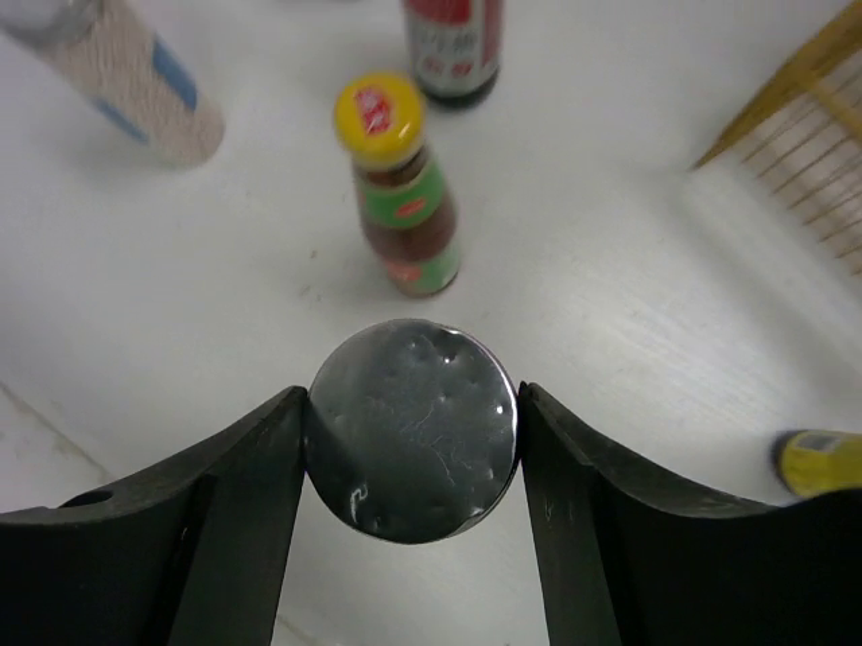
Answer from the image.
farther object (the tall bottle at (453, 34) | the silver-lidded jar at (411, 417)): The tall bottle
